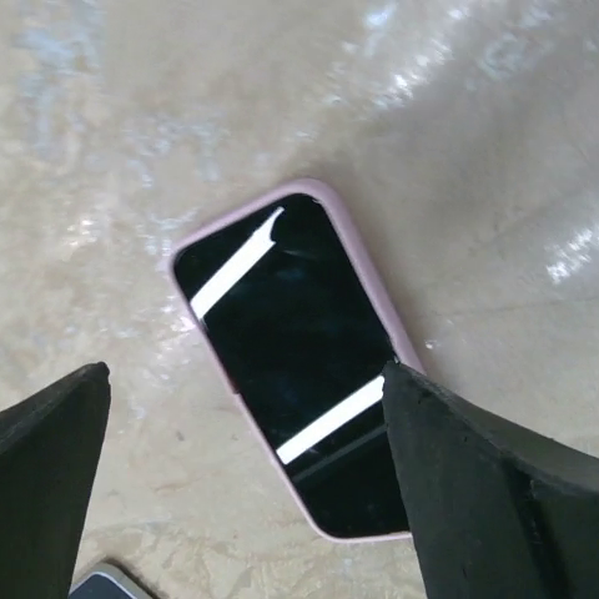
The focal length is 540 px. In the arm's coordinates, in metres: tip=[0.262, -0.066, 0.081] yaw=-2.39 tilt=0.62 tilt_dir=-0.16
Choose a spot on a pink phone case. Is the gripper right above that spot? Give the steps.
Pink phone case: pixel (305, 186)
Where the gripper would land: (308, 327)
Offset right in the image ≈ -0.002 m
Offset up in the image ≈ 0.052 m
Image right, in the arm's axes = (cos(yaw), sin(yaw)) = (cos(-2.39), sin(-2.39)) = (-0.731, -0.683)
Image up, in the arm's axes = (-sin(yaw), cos(yaw)) = (0.683, -0.731)
Move = offset right × image right + offset up × image up = -0.002 × (-0.731, -0.683) + 0.052 × (0.683, -0.731) = (0.037, -0.037) m
Goal = tip + move = (0.262, -0.066) + (0.037, -0.037) = (0.299, -0.103) m
Distance to move = √(0.037² + (-0.037)²) = 0.052 m
Lined up (within 0.02 m)? 0.052 ≥ 0.02, so no
